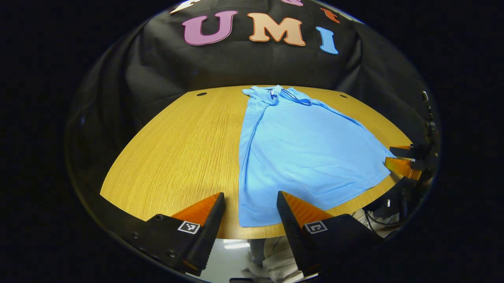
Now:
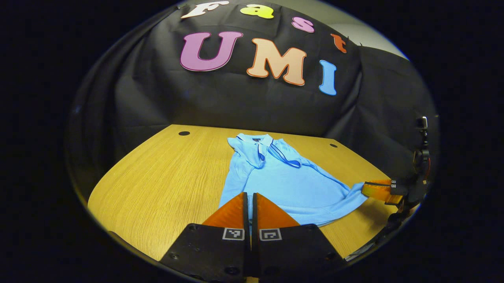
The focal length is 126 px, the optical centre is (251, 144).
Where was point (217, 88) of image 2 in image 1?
[225, 54]
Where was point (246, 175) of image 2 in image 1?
[262, 109]
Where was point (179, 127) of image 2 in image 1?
[194, 93]
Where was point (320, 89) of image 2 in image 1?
[322, 48]
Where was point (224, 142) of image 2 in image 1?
[238, 97]
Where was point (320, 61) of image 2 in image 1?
[316, 27]
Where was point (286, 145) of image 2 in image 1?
[296, 91]
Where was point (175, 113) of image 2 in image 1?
[189, 82]
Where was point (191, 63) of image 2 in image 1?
[196, 40]
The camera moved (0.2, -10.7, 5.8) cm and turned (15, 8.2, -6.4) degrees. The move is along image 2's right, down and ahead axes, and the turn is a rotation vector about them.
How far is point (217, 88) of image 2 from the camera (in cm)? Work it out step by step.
Match in image 1: (225, 54)
Lens distortion: too large to triangulate
Estimated depth ~ 56.4 cm
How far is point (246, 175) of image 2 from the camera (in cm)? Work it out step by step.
Match in image 1: (262, 109)
Lens distortion: too large to triangulate
Estimated depth ~ 30.9 cm
